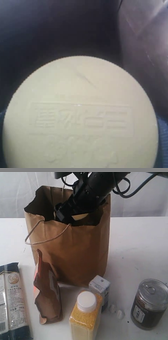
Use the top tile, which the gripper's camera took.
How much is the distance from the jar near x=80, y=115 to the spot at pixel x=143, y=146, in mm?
approx. 29 mm
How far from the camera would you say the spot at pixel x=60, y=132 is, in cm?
approx. 8 cm
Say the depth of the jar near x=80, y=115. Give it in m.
approx. 0.08 m
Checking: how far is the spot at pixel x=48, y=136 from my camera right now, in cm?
approx. 7 cm
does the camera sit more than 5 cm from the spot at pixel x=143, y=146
yes
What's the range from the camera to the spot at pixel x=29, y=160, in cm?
approx. 7 cm
